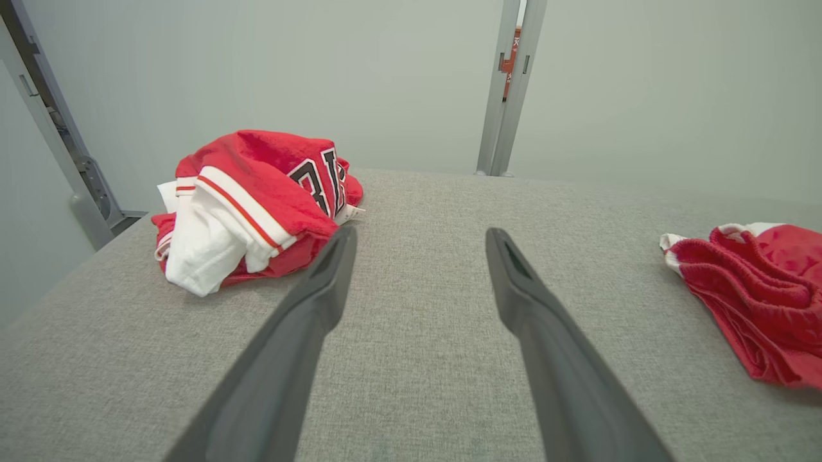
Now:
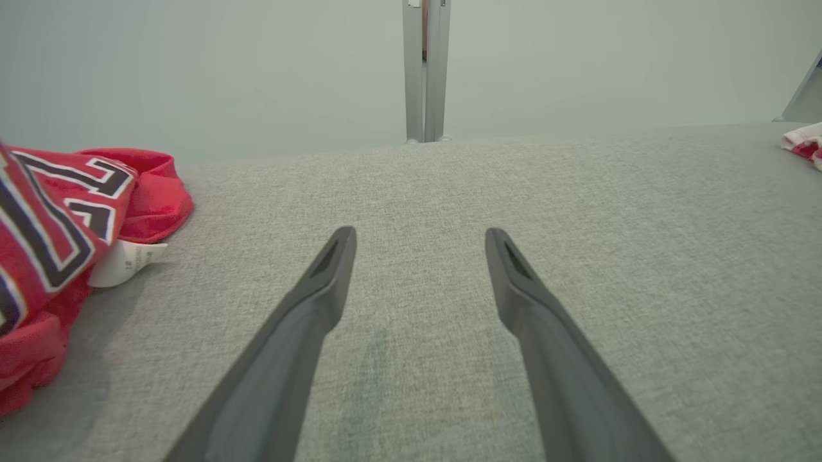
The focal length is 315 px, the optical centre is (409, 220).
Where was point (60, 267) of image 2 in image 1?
[337, 209]
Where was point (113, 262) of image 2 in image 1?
[341, 214]
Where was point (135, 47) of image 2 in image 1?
[295, 76]
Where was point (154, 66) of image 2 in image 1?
[305, 91]
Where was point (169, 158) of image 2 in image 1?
[347, 163]
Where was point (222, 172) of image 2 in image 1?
[368, 176]
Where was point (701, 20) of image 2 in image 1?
[753, 104]
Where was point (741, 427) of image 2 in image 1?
[655, 339]
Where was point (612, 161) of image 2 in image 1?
[632, 209]
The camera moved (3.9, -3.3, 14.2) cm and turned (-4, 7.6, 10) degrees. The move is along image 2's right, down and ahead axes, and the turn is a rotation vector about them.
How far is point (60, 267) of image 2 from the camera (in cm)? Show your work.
Same point in image 1: (337, 209)
Lens distortion: too large to triangulate
Depth ≈ 11.7 cm
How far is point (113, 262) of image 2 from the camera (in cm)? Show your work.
Same point in image 1: (341, 214)
Lens distortion: too large to triangulate
Depth ≈ 14.8 cm
